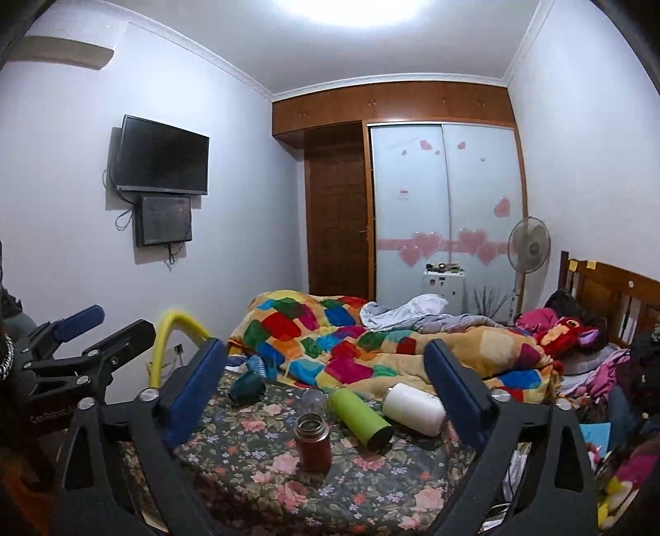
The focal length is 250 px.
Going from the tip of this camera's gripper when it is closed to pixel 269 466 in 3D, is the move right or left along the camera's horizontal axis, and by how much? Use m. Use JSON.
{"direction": "left", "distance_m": 0.103}

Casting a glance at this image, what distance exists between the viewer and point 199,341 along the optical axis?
1656mm

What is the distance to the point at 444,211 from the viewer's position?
210.4 cm

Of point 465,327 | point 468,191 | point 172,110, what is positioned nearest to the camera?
point 465,327

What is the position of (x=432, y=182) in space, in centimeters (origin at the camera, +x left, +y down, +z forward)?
(-102.0, -83.6, 209.5)

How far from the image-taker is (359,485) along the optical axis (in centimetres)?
33.0

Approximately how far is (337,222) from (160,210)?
2.210 meters

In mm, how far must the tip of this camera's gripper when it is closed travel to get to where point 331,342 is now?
998

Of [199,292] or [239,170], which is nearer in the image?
[199,292]

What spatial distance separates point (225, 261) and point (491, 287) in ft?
7.805

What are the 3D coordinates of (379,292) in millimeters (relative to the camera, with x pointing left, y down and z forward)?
(-559, 189, 2445)

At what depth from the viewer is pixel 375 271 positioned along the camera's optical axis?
95.46 inches

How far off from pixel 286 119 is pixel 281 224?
1.211 metres

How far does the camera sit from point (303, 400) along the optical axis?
485 millimetres

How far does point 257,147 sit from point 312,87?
3.069ft

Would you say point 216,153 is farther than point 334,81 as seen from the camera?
No

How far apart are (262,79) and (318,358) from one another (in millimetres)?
2589

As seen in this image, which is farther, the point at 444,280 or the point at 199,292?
the point at 444,280

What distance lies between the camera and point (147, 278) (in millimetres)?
1261

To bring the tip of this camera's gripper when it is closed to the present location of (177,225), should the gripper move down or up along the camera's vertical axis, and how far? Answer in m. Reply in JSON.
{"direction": "up", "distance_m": 0.329}

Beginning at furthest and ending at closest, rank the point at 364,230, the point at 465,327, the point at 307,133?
the point at 364,230 → the point at 307,133 → the point at 465,327

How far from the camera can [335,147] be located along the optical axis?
297.3 centimetres

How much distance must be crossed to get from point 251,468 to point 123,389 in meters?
1.247

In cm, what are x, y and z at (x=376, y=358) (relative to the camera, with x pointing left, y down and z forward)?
(-20.8, 32.6, 92.3)

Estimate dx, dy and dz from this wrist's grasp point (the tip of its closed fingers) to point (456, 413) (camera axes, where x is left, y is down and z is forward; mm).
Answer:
(-58, 26, -41)

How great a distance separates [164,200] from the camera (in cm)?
127.3

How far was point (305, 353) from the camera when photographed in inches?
40.15
